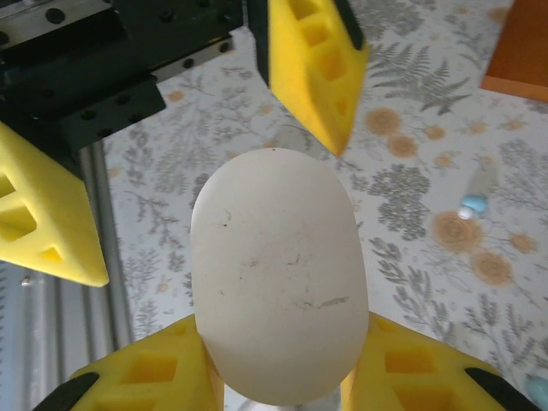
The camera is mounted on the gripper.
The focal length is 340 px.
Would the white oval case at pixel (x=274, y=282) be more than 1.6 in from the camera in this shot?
Yep.
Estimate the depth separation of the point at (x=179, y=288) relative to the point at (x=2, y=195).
The gap is 8.6 in.
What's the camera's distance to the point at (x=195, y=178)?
Roughly 15.1 in.
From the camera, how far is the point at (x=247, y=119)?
16.4 in, roughly.
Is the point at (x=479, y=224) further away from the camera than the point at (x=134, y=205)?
Nope.
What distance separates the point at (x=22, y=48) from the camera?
4.7 in from the camera.
